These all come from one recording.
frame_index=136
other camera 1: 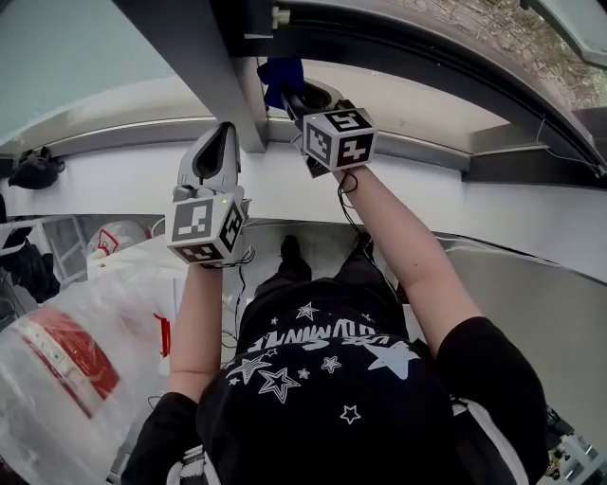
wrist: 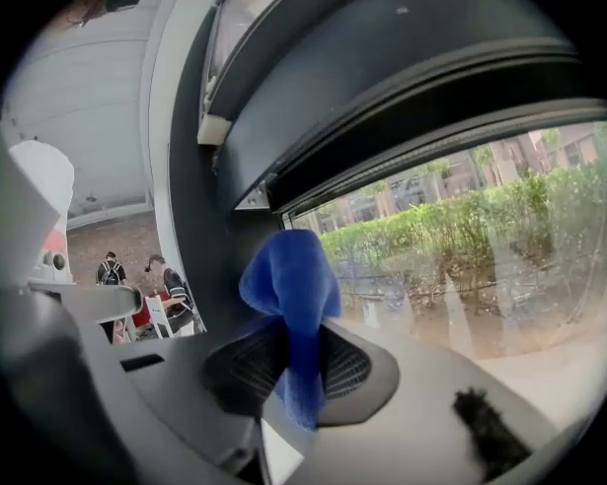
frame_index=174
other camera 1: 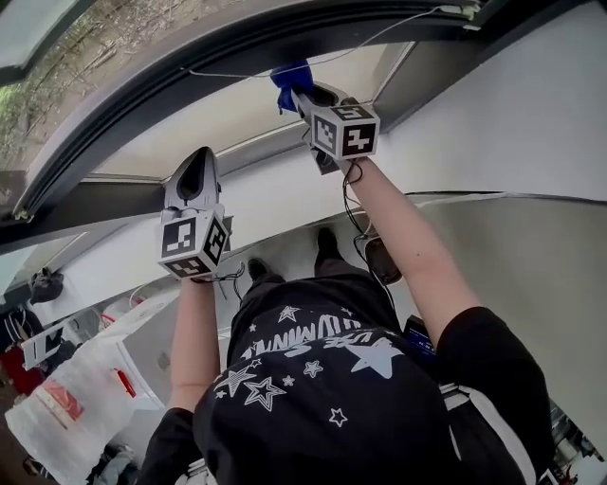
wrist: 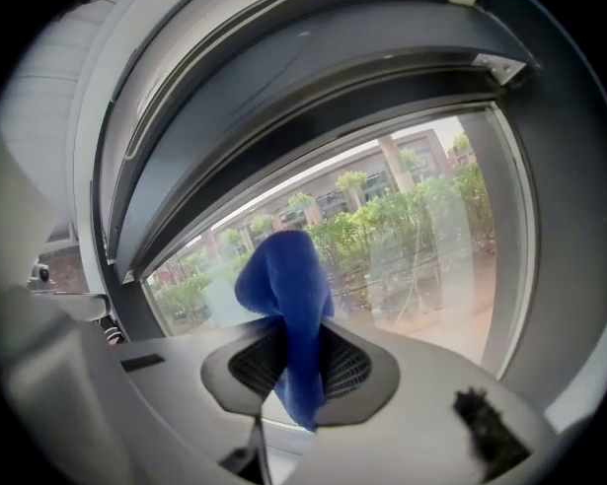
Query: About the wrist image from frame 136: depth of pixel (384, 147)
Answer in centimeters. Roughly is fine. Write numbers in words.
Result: Eight centimetres.
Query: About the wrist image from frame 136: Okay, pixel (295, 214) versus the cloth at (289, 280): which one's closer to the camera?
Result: The cloth at (289, 280).
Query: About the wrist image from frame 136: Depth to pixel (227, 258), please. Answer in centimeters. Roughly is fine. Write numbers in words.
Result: Fourteen centimetres.
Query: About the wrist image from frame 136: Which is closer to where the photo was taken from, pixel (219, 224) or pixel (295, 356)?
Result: Pixel (295, 356).
